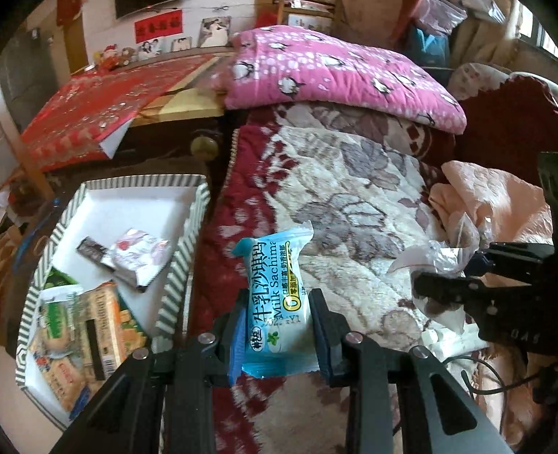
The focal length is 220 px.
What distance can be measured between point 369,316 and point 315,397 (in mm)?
100

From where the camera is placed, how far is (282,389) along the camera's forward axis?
0.164m

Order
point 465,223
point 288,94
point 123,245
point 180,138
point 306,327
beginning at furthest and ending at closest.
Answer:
point 180,138 → point 288,94 → point 465,223 → point 123,245 → point 306,327

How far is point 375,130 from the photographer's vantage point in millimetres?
411

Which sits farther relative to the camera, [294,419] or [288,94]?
[288,94]

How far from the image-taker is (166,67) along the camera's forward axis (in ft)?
2.512

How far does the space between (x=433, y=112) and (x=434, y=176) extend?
14.5cm

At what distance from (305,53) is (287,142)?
21.7cm

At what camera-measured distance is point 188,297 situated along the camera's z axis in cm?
20.7

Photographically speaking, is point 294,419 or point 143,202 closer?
point 294,419

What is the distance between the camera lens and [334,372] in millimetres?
62

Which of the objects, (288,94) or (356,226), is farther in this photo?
(288,94)

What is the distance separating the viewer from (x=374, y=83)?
347 mm

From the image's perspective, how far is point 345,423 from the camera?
14.0 cm

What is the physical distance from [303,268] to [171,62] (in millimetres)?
1246

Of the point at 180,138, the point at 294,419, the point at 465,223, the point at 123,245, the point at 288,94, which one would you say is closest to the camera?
the point at 294,419

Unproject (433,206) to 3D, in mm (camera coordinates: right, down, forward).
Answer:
(286, -41, 342)

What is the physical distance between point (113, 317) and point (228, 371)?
0.164m

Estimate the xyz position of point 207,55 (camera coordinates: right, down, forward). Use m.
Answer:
(-0.382, -0.921, 0.891)

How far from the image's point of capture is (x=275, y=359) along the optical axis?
8.6 cm

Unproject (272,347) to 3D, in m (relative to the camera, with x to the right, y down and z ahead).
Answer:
(-0.003, 0.052, 0.087)

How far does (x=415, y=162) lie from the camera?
1.314 feet
